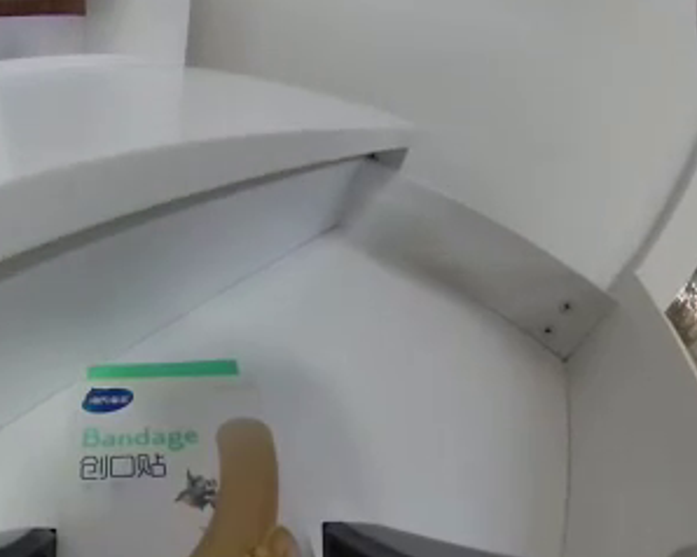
(1) For this image, is the green-and-white bandage box less than 40 millimetres away from the camera? If it isn't there, say "None".
Solution: nope
(2) From the camera, how far is pixel column 90, row 307? In mm, please.
Solution: 118 millimetres
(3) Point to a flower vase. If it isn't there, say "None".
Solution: None
(4) Can you tell how far pixel column 389, row 90 is from the camera? In mm, please.
Solution: 683 millimetres
